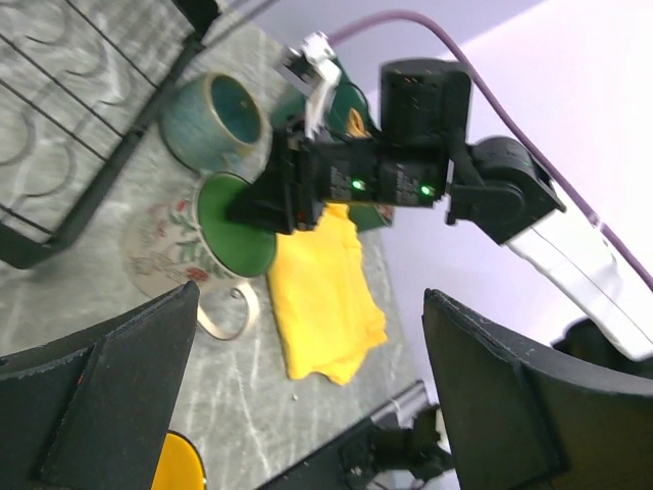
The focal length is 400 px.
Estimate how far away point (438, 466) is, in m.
0.554
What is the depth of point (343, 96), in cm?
81.6
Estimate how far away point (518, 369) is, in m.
0.076
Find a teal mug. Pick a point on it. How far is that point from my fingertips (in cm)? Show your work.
Where the fingertips would meet: at (309, 295), depth ≈ 14.9 cm
Teal mug: at (211, 121), depth ≈ 41.8 cm
Ahead = object depth − fingertip depth = 41.8 − 14.9 = 26.9 cm
Right of the fingertips ≈ -11.3 cm
Down from the fingertips ≈ -14.9 cm
Total distance = √(ahead² + right² + down²) = √(26.9² + (-11.3)² + (-14.9)²) = 32.8 cm
